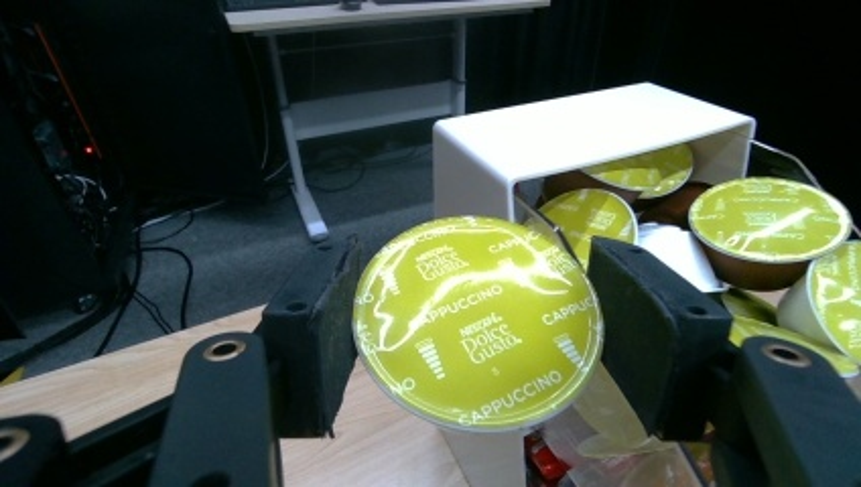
Tell me how wide the yellow-lidded coffee capsule at (x=480, y=323) is. In cm, please. -> 5.0
Give me the depth of the yellow-lidded coffee capsule at (x=480, y=323). In cm, please. -> 8.7
